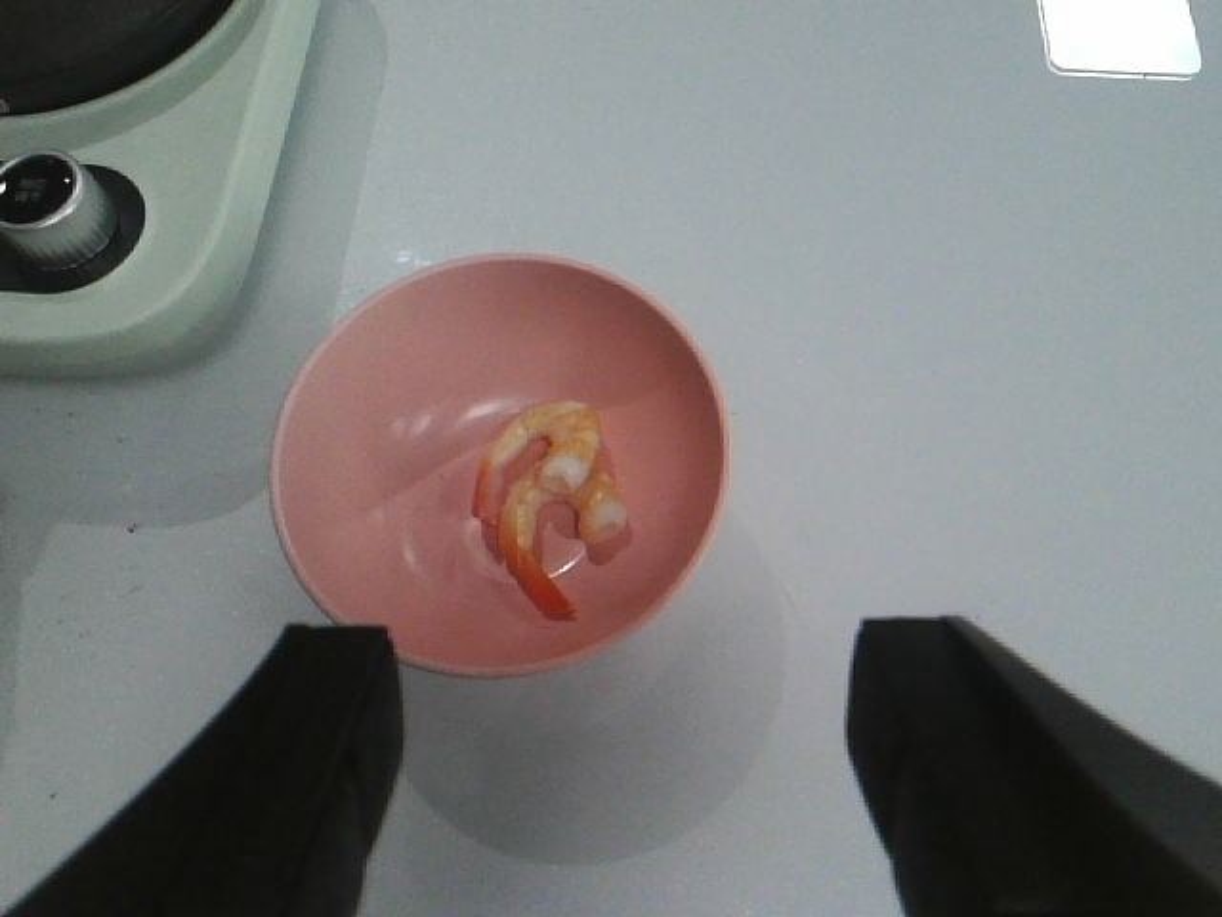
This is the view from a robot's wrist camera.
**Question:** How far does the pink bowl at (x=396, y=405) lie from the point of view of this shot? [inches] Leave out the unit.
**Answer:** 12.5

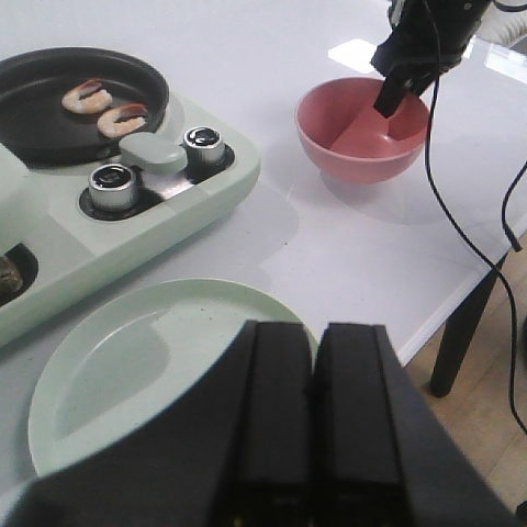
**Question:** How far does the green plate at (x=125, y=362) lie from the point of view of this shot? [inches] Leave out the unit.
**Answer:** 14.7

